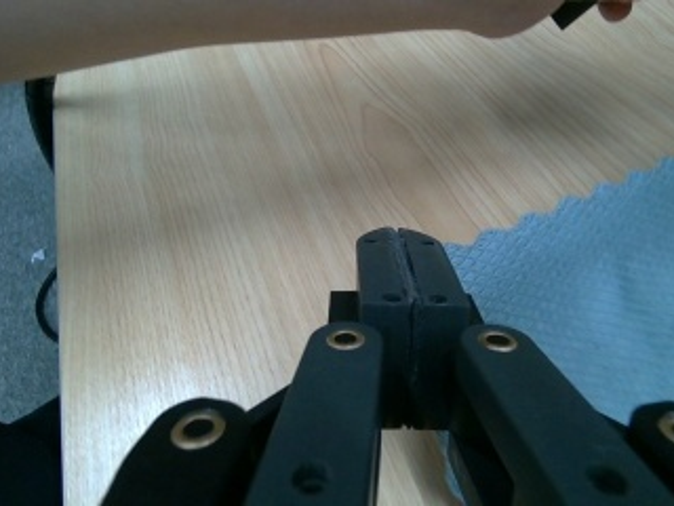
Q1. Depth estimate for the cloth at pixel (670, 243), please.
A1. 7 inches from the camera.

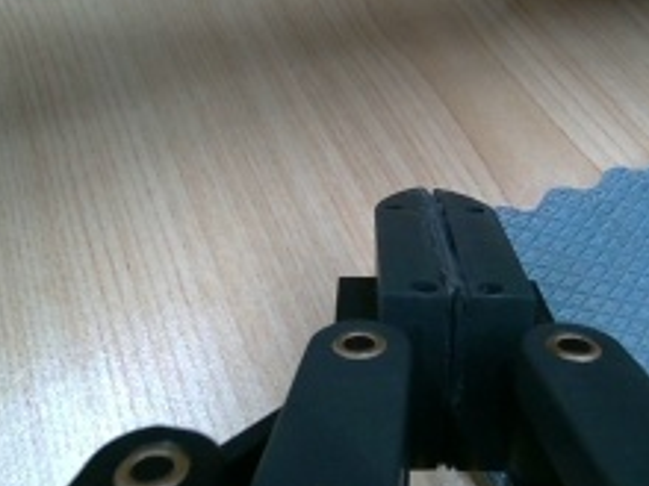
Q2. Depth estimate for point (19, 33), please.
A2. 7 inches from the camera.

